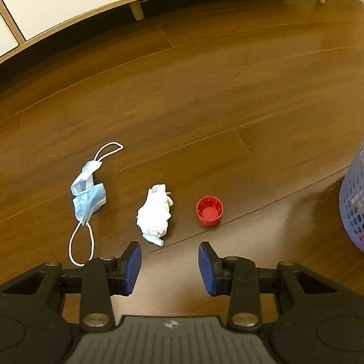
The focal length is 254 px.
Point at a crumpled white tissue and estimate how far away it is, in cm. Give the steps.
Pixel: (154, 212)
Opposite edges: (147, 241), (162, 183)
Size in the image = sqrt((162 - 147)^2 + (241 - 183)^2) = 60 px
Physical size: about 8.0 cm
Depth = focal length * physical size / size in the image = 254 * 8.0 / 60 = 33.9 cm
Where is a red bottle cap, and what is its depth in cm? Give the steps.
Pixel: (210, 210)
Opposite edges: (196, 211), (223, 211)
Size in the image = 223 - 196 = 27 px
Physical size: about 3.6 cm
Depth = focal length * physical size / size in the image = 254 * 3.6 / 27 = 33.9 cm
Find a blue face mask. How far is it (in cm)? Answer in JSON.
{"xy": [87, 195], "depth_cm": 32.4}
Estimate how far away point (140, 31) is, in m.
0.603
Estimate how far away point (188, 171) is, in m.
0.383
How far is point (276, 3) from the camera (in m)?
0.614
